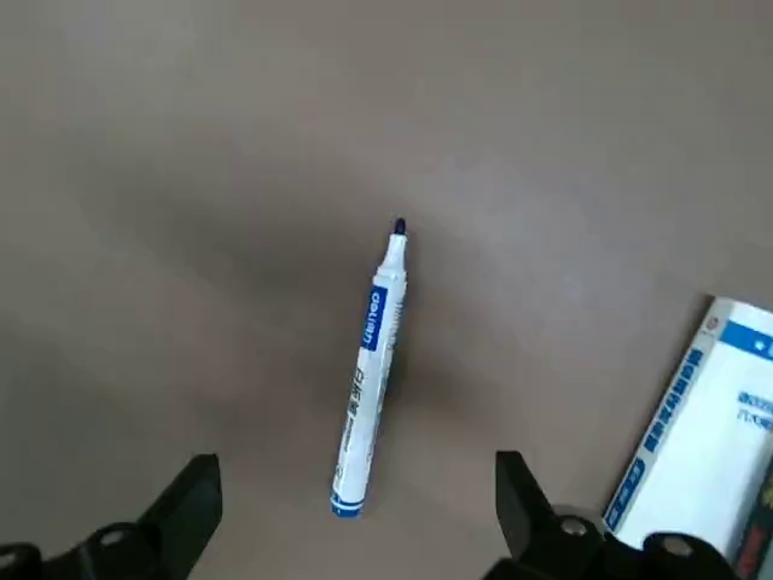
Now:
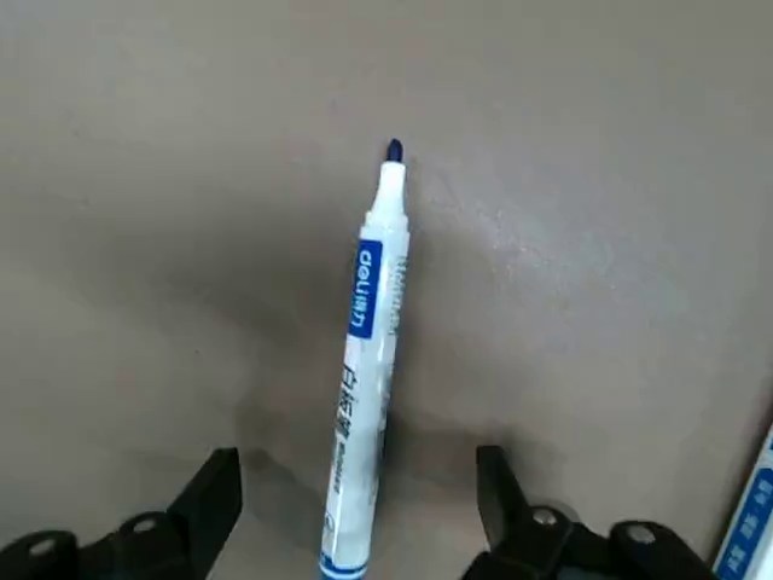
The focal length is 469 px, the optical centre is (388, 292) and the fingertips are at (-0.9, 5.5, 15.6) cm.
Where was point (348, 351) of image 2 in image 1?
[360, 357]
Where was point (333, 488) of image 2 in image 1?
[343, 448]
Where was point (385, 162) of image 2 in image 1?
[393, 234]
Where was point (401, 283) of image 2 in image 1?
[399, 315]
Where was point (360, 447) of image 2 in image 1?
[364, 422]
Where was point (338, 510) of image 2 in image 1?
[346, 464]
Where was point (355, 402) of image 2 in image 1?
[362, 392]
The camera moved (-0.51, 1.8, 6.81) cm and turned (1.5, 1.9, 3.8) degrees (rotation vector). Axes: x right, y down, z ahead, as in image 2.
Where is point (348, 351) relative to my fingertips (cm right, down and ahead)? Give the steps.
Match in image 1: (360, 357)
Lens distortion: small
Without the rotation = (360, 357) rotated by (-1.5, -1.9, -3.8) degrees = (349, 372)
Parallax in y = 372 - 351 = 21 px
Pixels from centre = 372 - 292 = 80 px
Depth = (focal length * move down - pixels from centre * move ahead) / parallax = (469 * 1.8 - 80 * 6.81) / 21 = (844.2 - 544.8) / 21 = 299.4 / 21 = 14.3 cm
Right of the camera = (x - centre x) * depth / focal length = (348 - 388) * 14.3 / 469 = -1.2 cm
Down from the camera = (y - centre y) * depth / focal length = (351 - 292) * 14.3 / 469 = 1.8 cm
From the fingertips = (right, down, depth) - fingertips = (-1.2, 1.8, 14.3) - (-0.9, 5.5, 15.6) = (-0.3, -3.7, -1.3) cm
Would closing now pinch that exact spot? no
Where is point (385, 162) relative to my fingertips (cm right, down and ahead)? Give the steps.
Match in image 1: (393, 234)
Lens distortion: small
Without the rotation = (393, 234) rotated by (-1.5, -1.9, -3.8) degrees = (374, 247)
Parallax in y = 247 - 162 = 85 px
Pixels from centre = 247 - 292 = -45 px
Depth = (focal length * move down - pixels from centre * move ahead) / parallax = (469 * 1.8 - (-45) * 6.81) / 85 = (844.2 - (-306.45)) / 85 = 1150.65 / 85 = 13.5 cm
Right of the camera = (x - centre x) * depth / focal length = (385 - 388) * 13.5 / 469 = -0.1 cm
Down from the camera = (y - centre y) * depth / focal length = (162 - 292) * 13.5 / 469 = -3.7 cm
From the fingertips = (right, down, depth) - fingertips = (-0.1, -3.7, 13.5) - (-0.9, 5.5, 15.6) = (0.8, -9.2, -2.1) cm
Would closing now pinch that exact spot? no
